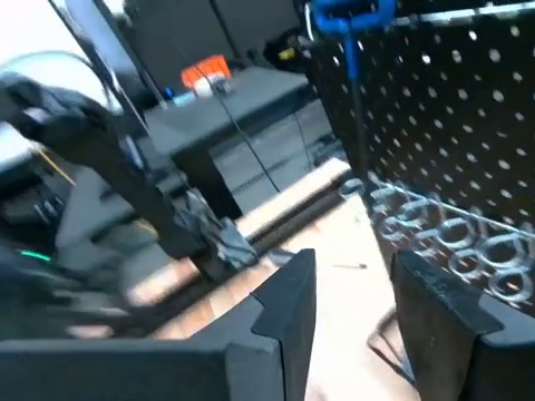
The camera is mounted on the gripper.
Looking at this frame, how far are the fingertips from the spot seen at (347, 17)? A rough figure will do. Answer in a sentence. I'd put it at 21 cm.
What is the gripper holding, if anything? Nothing
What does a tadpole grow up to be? A tadpole grows up to be a frog or a toad.
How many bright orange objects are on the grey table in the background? One
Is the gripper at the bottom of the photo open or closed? The gripper is open.
